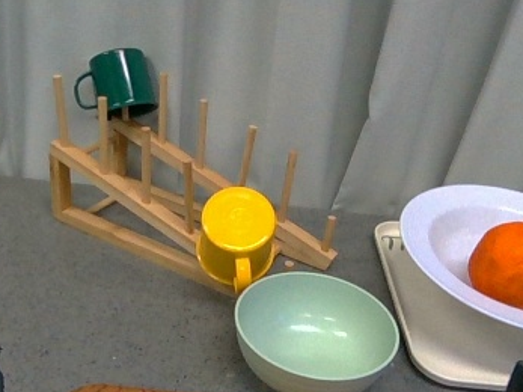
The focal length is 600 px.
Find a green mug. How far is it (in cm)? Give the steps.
Location: (119, 74)
Edges: (115, 50), (115, 110)
Span in pixels = 110 − 50 = 60 px
True span ≈ 6.9 cm
Depth = focal length × true span / span in pixels = 600 × 6.9 / 60 = 69.0 cm
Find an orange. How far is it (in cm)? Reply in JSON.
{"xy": [517, 263], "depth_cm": 53.4}
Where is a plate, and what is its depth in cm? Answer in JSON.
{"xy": [446, 220], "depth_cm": 60.6}
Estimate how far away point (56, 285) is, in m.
0.630
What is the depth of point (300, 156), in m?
0.752
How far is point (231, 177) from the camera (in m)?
0.784
